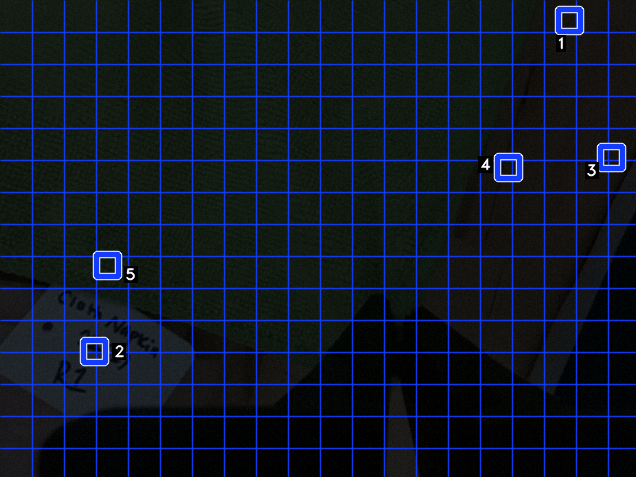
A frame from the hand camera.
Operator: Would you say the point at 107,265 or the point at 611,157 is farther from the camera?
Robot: The point at 611,157.
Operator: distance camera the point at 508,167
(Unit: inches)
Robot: Approx. 7.8 inches.
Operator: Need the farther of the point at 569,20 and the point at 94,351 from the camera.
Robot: The point at 569,20.
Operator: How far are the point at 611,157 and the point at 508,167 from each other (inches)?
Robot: Approx. 2.5 inches.
